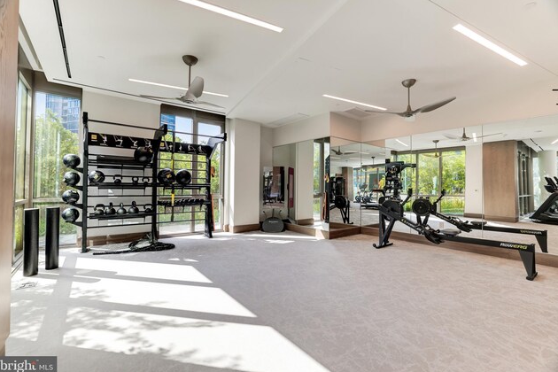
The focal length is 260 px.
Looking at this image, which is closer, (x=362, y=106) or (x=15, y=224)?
(x=15, y=224)

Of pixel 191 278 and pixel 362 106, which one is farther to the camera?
pixel 362 106

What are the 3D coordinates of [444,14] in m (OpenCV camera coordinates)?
(1.98, -2.05, 3.06)

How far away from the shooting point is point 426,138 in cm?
646

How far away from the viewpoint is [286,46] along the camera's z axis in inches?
152

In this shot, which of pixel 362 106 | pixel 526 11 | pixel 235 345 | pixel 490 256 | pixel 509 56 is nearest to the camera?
pixel 235 345

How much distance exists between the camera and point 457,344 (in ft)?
7.32

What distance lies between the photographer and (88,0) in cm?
302

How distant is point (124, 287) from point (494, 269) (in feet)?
18.7

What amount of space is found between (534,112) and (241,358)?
6.48m

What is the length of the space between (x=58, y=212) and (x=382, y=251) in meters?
6.14

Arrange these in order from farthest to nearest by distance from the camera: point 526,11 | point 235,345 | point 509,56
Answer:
point 509,56, point 526,11, point 235,345

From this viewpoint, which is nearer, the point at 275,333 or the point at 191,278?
the point at 275,333

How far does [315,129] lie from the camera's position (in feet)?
23.9

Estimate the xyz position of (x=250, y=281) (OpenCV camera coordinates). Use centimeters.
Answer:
(-41, 137, 366)

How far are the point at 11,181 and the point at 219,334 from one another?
2.23m

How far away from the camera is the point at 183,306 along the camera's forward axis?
2891 millimetres

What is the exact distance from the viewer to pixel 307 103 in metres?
6.22

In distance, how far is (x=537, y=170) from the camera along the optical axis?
5310 millimetres

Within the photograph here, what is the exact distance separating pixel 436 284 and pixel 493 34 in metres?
3.47

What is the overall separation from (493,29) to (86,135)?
22.4ft

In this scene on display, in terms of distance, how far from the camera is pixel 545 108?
4719 mm

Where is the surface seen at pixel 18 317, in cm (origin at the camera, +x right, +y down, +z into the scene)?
(-267, 135, 260)
